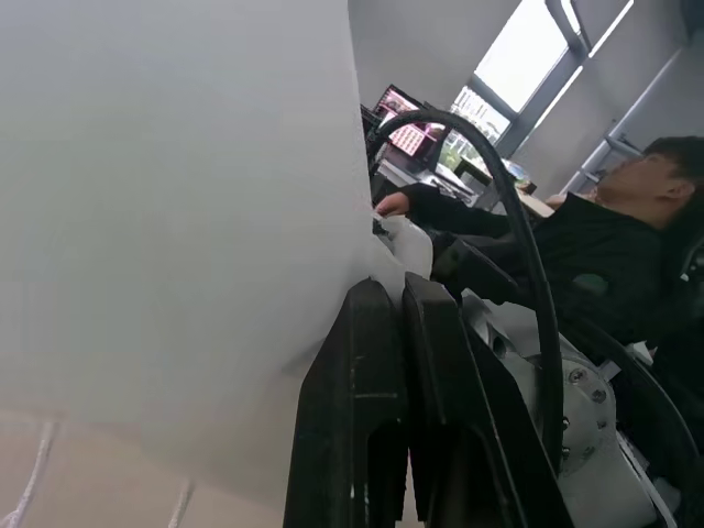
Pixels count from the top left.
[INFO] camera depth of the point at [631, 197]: 36.6in.
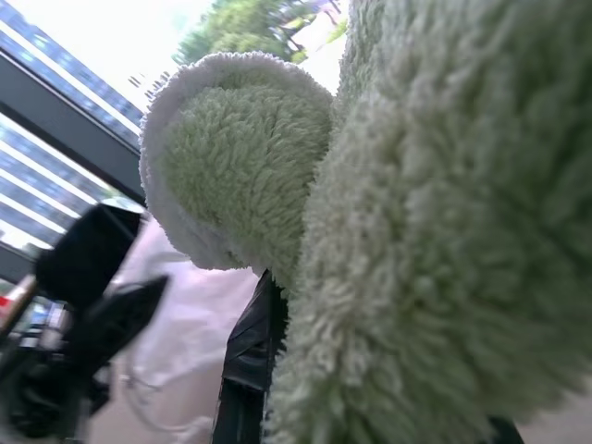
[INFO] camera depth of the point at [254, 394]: 2.4in.
